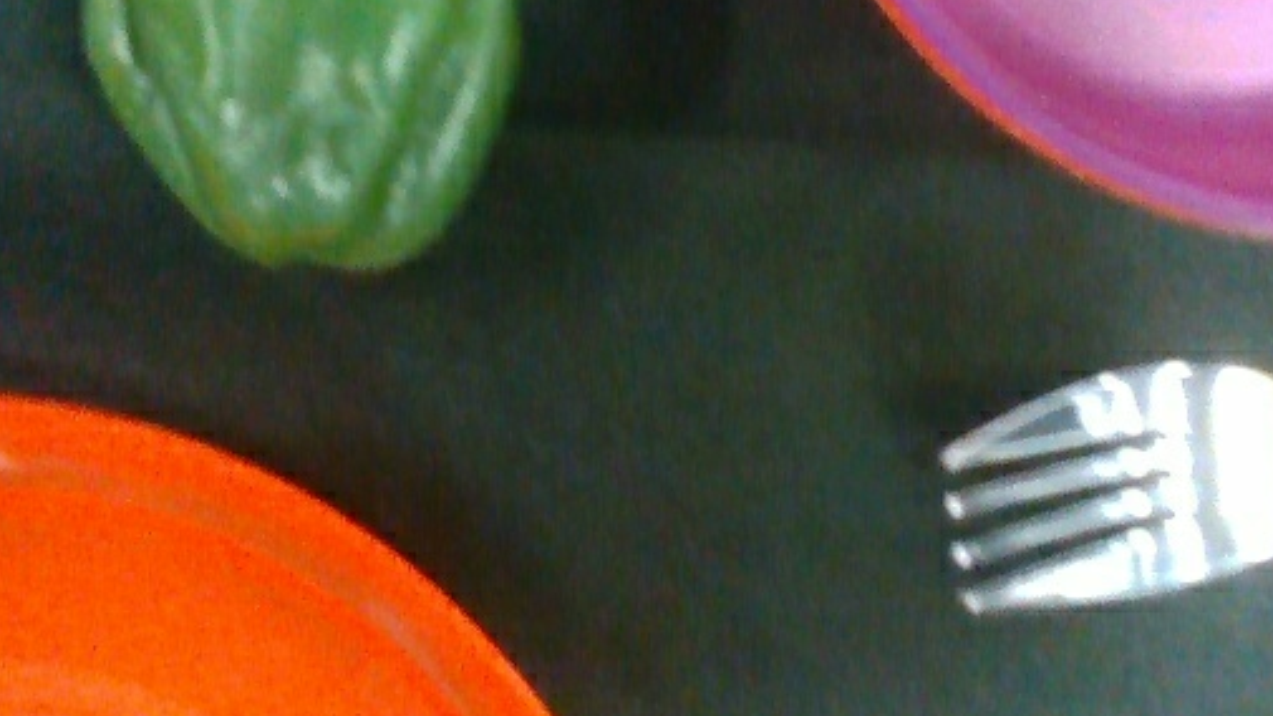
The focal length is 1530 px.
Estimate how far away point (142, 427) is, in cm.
18.5
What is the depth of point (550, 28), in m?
0.20
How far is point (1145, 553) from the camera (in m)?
0.20
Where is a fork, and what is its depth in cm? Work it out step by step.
Position in the image: (1163, 487)
Edge pixels: (1182, 360), (1223, 578)
Size in the image = √((1223 − 1182)² + (578 − 360)²) = 222 px
Real size ≈ 2.9 cm
Depth = focal length × real size ÷ size in the image = 1530 × 2.9 ÷ 222 = 20.0 cm
